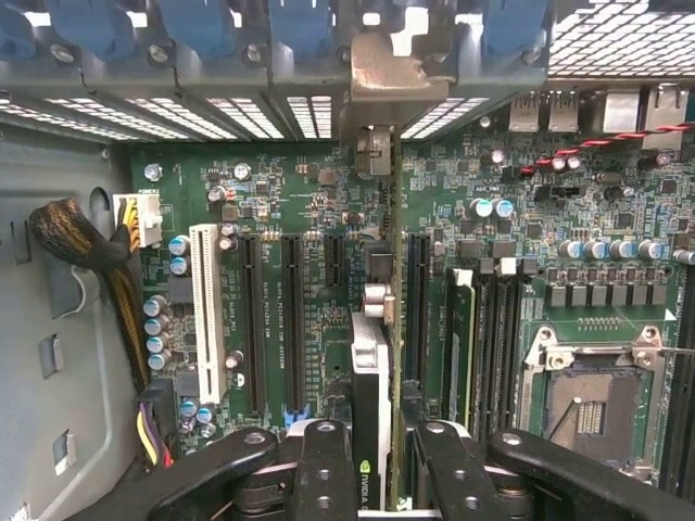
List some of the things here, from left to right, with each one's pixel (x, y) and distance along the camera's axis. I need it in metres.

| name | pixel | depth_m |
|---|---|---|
| black power cable | [60, 226] | 0.137 |
| green motherboard | [527, 300] | 0.217 |

